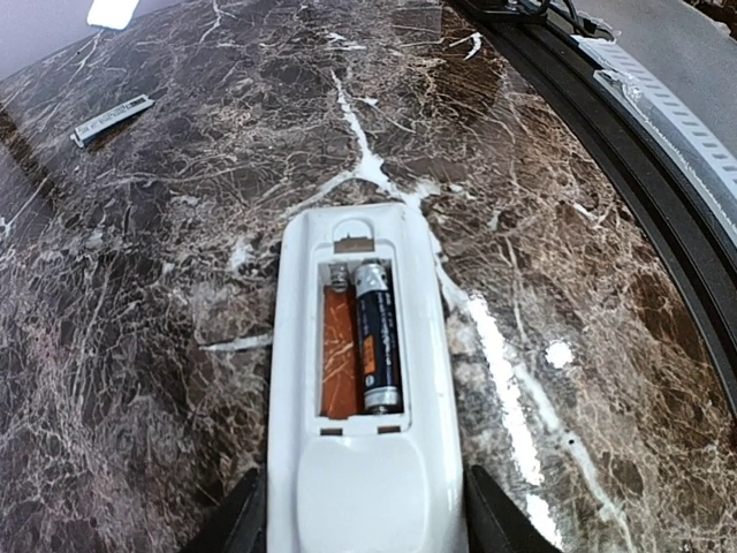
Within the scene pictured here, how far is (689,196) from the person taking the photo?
0.15m

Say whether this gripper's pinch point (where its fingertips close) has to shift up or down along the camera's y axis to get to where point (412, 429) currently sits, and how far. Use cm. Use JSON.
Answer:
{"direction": "up", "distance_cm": 1.9}

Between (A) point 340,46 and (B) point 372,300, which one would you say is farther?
(A) point 340,46

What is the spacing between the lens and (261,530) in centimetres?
8.2

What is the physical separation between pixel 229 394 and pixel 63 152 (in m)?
0.22

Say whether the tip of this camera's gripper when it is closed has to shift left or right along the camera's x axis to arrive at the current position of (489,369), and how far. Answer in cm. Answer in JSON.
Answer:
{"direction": "right", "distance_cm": 3.8}

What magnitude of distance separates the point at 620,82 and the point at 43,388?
1.171ft

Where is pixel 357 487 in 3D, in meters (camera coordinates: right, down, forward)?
(0.000, 0.047, 0.079)

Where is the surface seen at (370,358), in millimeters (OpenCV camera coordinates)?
(3, 21, 100)

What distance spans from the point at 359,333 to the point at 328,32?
0.26 m

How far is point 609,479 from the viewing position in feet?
0.30

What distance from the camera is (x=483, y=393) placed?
111 millimetres

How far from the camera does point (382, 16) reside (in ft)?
0.91

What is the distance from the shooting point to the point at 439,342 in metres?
0.10

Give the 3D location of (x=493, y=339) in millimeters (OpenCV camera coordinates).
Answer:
(43, 20, 120)

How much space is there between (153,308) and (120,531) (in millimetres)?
81

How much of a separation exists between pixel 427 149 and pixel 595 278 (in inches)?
3.65

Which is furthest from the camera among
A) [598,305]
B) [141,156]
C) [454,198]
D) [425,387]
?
[141,156]

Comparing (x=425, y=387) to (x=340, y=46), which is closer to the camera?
(x=425, y=387)

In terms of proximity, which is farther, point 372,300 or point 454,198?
point 454,198

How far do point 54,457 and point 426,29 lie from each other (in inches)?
13.34

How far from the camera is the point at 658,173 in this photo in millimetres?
161

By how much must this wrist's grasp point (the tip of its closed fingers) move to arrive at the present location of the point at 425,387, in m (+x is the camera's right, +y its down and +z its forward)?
(0.014, -0.027, 0.001)

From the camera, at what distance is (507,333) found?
0.12 meters

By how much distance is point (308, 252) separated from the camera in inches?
4.64

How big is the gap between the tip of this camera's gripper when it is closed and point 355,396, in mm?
25

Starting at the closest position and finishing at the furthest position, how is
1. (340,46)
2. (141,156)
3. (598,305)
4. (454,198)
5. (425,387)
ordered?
(425,387), (598,305), (454,198), (141,156), (340,46)
